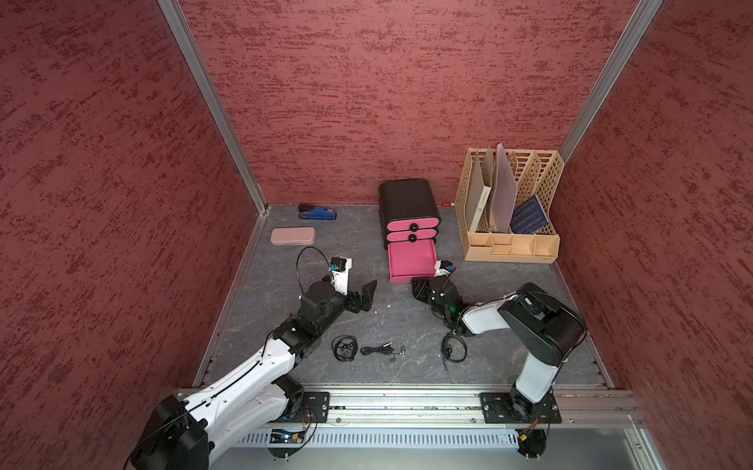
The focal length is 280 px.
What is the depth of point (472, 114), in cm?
94.5
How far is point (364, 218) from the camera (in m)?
1.188
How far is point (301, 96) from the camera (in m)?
0.896
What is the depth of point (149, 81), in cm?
67.2
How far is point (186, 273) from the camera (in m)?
0.800
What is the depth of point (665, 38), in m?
0.694
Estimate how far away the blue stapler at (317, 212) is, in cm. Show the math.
Real span: about 15.3 cm
Edge pixels: (299, 212), (335, 212)
Span in the image = 335 - 299 = 36 px
Distance = focal length * real span / span in the image = 280 * 15.3 / 36 = 119.0 cm
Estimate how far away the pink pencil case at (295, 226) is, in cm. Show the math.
Real span: about 15.5 cm
Edge pixels: (276, 226), (314, 226)
Span in the image = 314 - 276 = 38 px
Distance = focal length * real span / span in the image = 280 * 15.5 / 38 = 114.2 cm
